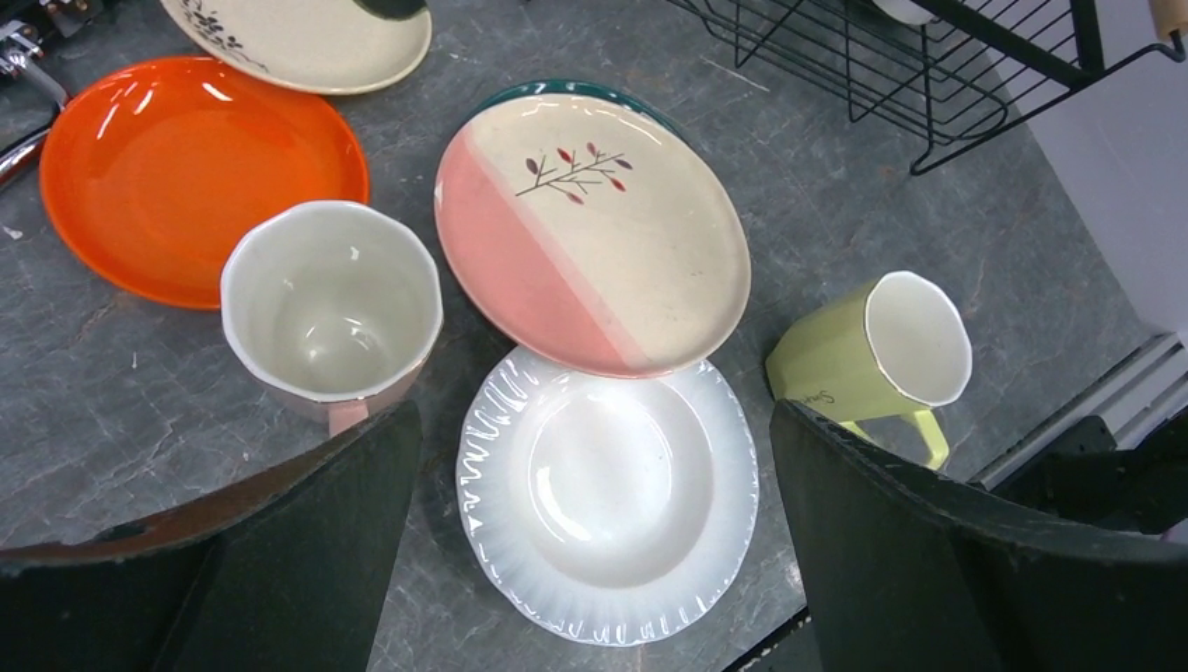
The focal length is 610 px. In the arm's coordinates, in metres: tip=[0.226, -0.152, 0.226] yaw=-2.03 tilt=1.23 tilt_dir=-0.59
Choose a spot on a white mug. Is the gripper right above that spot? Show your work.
White mug: pixel (332, 287)
Spot straight below the gripper: (477, 482)
Error right in the picture: about -0.079 m
Error up in the picture: about 0.090 m
Picture right, in the arm's axes = (cos(yaw), sin(yaw)) = (cos(-2.03), sin(-2.03)) = (-0.443, -0.896)
Picture up, in the arm's axes = (-sin(yaw), cos(yaw)) = (0.896, -0.443)
Move = error right * picture right + error up * picture up = -0.079 * (-0.443, -0.896) + 0.090 * (0.896, -0.443) = (0.116, 0.031) m
New position = tip + move = (0.226, -0.152) + (0.116, 0.031) = (0.342, -0.121) m
Distance to move = sqrt(0.116^2 + 0.031^2) = 0.120 m
Lined up (within 0.02 m)? 0.120 >= 0.02, so no
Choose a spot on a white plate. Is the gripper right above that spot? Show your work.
White plate: pixel (608, 469)
Spot straight below the gripper: (477, 482)
Error right in the picture: about 0.083 m
Error up in the picture: about 0.012 m
Picture right, in the arm's axes = (cos(yaw), sin(yaw)) = (cos(-2.03), sin(-2.03)) = (-0.443, -0.896)
Picture up, in the arm's axes = (-sin(yaw), cos(yaw)) = (0.896, -0.443)
Move = error right * picture right + error up * picture up = 0.083 * (-0.443, -0.896) + 0.012 * (0.896, -0.443) = (-0.026, -0.080) m
New position = tip + move = (0.226, -0.152) + (-0.026, -0.080) = (0.200, -0.232) m
Distance to move = sqrt((-0.026)^2 + (-0.080)^2) = 0.084 m
Lined up (within 0.02 m)? 0.084 >= 0.02, so no
